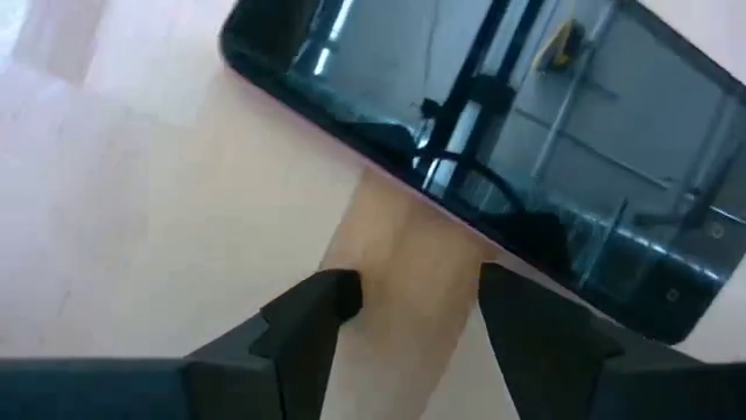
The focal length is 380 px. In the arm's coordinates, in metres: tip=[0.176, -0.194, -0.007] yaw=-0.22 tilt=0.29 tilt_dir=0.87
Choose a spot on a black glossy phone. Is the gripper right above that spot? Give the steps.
Black glossy phone: pixel (490, 175)
Spot straight below the gripper: (408, 276)
Offset right in the picture ≈ 0.022 m
Offset up in the picture ≈ 0.030 m
Picture right, in the arm's axes = (cos(yaw), sin(yaw)) = (cos(-0.22), sin(-0.22)) = (0.976, -0.218)
Picture up, in the arm's axes = (-sin(yaw), cos(yaw)) = (0.218, 0.976)
Move = offset right × picture right + offset up × picture up = 0.022 × (0.976, -0.218) + 0.030 × (0.218, 0.976) = (0.028, 0.024) m
Goal = tip + move = (0.176, -0.194) + (0.028, 0.024) = (0.204, -0.170) m
Length of the move = √(0.028² + 0.024²) = 0.037 m
Lined up (within 0.02 m)? 0.037 ≥ 0.02, so no
